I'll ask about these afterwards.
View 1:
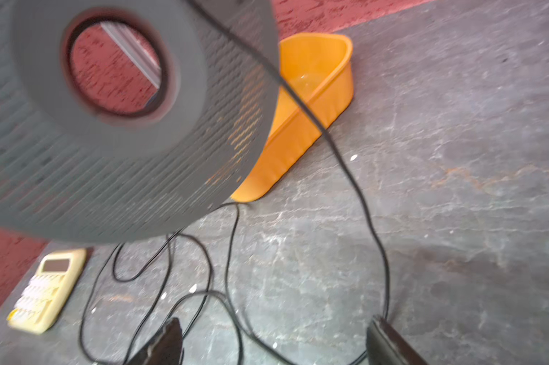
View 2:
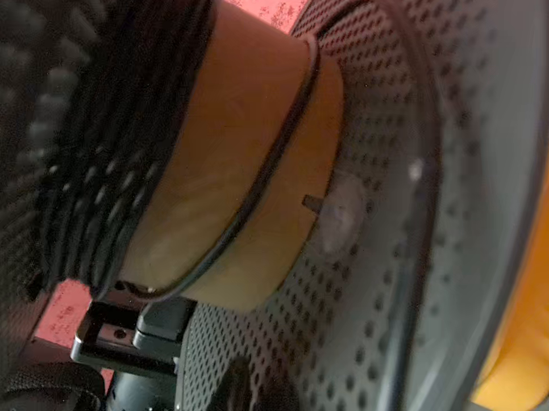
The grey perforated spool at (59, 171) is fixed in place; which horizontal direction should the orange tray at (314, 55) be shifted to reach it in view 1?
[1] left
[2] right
1
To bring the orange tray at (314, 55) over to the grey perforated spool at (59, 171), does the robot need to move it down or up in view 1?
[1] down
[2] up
1
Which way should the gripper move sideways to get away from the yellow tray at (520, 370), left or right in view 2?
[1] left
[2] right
1
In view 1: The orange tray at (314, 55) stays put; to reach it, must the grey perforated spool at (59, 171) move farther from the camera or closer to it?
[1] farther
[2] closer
1
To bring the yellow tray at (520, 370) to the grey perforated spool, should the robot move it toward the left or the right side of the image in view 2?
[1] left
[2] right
1
